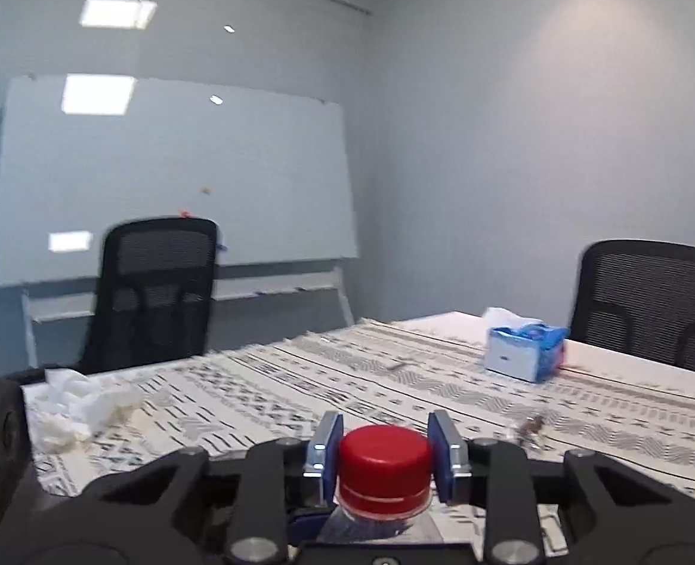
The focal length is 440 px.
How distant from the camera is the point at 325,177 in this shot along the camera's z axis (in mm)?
2221

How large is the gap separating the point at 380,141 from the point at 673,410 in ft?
6.886

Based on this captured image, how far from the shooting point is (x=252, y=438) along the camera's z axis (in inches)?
18.50

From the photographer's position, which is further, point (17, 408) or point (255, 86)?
point (255, 86)

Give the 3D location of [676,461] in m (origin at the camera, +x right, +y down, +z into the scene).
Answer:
(0.374, 0.198, 0.376)

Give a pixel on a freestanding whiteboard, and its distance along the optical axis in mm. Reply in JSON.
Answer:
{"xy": [169, 184], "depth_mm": 1756}

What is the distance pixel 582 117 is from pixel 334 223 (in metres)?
1.274

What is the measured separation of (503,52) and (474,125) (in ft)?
1.265

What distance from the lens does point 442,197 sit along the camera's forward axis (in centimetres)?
206.1

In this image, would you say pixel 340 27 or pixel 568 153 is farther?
pixel 340 27

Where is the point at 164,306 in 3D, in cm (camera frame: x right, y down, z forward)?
(-46.0, 5.2, 105.7)

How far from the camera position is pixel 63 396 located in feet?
1.524

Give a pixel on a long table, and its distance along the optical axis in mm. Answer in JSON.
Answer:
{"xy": [646, 423], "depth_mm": 476}

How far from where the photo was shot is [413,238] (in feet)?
7.190

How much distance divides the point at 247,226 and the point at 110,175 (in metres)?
0.663

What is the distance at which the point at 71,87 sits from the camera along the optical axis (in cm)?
149.3

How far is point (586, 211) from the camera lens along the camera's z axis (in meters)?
1.527

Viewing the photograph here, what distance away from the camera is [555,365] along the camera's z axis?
2.276ft

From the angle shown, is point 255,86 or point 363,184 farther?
point 363,184
